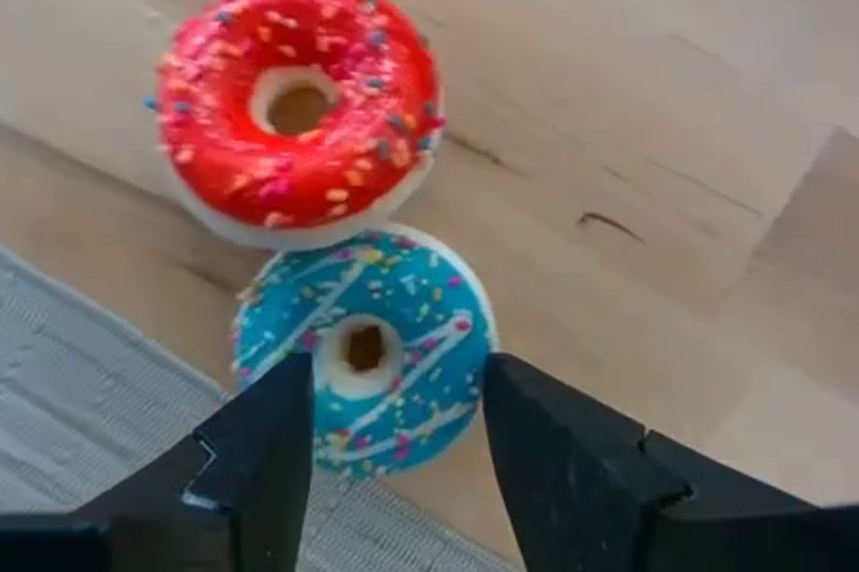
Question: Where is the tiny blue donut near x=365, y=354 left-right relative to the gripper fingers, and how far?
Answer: left: 0.3 inches

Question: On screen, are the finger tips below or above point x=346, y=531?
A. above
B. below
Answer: A

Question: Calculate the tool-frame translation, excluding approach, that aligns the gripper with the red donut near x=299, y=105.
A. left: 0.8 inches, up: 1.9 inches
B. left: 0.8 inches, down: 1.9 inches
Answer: A

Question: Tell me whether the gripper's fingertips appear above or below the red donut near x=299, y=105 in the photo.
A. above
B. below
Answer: B

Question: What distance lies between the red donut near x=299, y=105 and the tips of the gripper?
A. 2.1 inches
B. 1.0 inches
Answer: A

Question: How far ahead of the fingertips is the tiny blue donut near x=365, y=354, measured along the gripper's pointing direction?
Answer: 0.3 inches

